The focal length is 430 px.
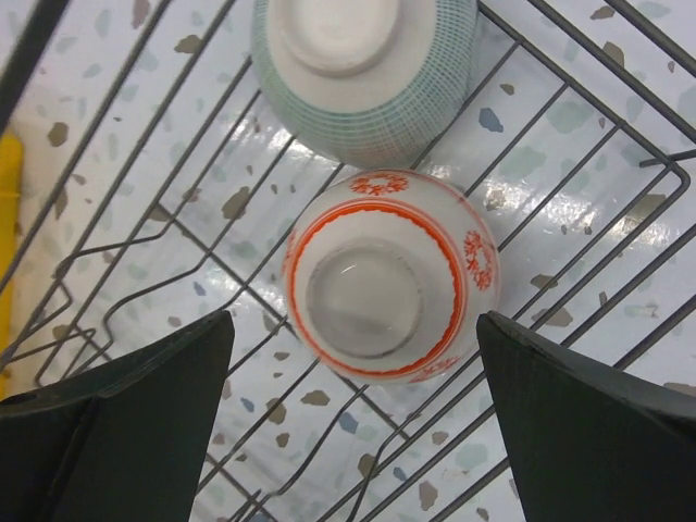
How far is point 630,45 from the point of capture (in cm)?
20.8

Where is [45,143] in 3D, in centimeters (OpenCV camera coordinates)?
(-21.5, -8.6, 29.2)

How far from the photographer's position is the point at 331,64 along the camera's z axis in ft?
0.557

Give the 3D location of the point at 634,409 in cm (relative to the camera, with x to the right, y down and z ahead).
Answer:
(4.3, 2.2, 6.5)

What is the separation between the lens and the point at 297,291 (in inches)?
6.75

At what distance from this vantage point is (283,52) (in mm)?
179

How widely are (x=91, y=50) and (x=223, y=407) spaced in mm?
251

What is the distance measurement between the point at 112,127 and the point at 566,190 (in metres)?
0.282

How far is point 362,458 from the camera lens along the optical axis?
27.9 cm

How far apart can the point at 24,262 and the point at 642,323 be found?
41.1cm

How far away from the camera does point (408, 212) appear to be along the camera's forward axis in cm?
15.7

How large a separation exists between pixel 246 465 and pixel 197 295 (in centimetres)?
12.6

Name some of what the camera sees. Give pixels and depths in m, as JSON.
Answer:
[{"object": "red-patterned white bowl", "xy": [389, 284], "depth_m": 0.150}, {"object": "celadon bowl", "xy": [364, 70], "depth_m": 0.172}]

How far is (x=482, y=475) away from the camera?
0.864 ft

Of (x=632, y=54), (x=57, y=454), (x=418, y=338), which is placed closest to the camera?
(x=57, y=454)

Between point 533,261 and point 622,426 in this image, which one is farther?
point 533,261

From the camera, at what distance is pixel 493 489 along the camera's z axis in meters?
0.263

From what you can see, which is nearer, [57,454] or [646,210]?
[57,454]
